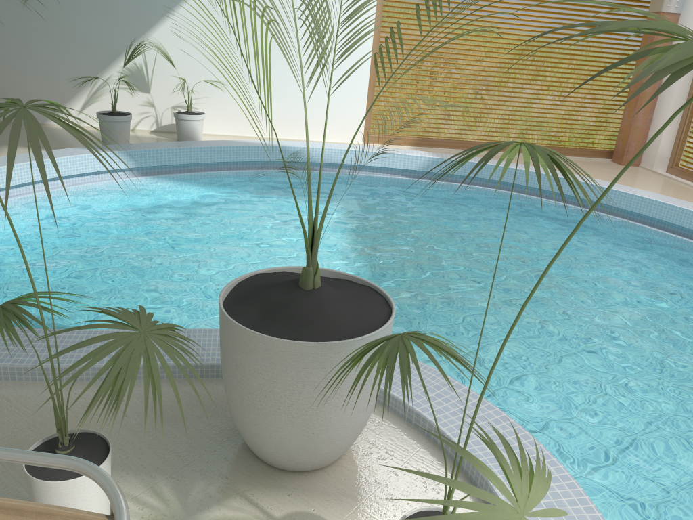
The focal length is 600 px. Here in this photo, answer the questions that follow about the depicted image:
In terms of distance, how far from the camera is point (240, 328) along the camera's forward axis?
203 cm

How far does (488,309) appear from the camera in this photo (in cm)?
449

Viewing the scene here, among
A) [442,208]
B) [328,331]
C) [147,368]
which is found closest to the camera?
[147,368]

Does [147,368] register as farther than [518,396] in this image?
No

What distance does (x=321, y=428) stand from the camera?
2.12 meters

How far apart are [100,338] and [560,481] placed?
5.72 feet

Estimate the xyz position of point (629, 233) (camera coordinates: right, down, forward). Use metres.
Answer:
(3.16, -0.29, 6.70)

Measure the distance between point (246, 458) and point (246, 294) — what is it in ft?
2.16

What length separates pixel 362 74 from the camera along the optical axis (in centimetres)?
851

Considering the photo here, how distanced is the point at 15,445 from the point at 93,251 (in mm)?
2768

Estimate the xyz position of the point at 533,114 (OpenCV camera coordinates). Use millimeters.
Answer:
(4619, -3600, 14814)

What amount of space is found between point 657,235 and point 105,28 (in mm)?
7271

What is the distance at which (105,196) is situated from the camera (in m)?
6.29

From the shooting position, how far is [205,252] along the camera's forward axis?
16.5 ft

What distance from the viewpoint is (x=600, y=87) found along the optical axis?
45.4 ft

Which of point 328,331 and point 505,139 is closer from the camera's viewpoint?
point 328,331

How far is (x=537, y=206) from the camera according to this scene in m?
7.45

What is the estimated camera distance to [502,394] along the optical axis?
343 cm

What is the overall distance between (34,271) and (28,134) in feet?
11.8

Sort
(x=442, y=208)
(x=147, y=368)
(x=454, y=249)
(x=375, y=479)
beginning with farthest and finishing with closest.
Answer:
(x=442, y=208)
(x=454, y=249)
(x=375, y=479)
(x=147, y=368)

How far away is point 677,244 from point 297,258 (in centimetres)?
424

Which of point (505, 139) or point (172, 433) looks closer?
point (172, 433)

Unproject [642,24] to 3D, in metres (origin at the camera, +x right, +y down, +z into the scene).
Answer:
(0.44, -0.35, 0.89)
